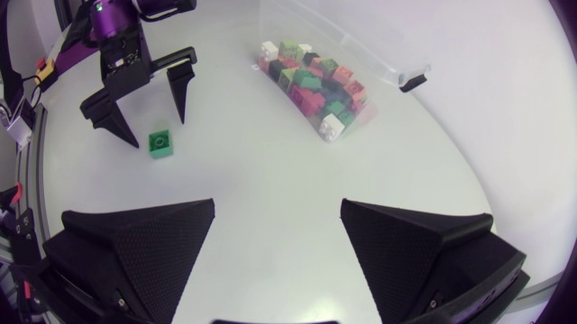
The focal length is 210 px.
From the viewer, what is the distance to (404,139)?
1.255 feet

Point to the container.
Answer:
[361, 99]

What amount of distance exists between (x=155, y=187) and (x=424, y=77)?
41.1 centimetres

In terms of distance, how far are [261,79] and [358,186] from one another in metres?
0.263

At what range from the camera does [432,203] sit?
313 millimetres

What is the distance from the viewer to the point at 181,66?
0.213 metres

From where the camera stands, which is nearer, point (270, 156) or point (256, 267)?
point (256, 267)

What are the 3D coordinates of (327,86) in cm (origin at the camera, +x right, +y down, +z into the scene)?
(6.5, -8.9, 26.7)

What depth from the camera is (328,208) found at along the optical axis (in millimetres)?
273

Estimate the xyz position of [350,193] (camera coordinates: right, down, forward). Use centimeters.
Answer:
(10.5, 6.4, 29.2)

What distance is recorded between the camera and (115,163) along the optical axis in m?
0.237

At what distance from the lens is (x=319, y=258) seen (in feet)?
0.770

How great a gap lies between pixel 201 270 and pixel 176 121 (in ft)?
0.737

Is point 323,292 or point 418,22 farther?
point 418,22

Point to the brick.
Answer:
[161,143]

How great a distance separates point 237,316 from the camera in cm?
17.8

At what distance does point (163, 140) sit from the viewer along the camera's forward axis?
0.255 metres

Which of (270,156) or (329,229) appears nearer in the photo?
(329,229)

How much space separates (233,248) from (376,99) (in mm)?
252
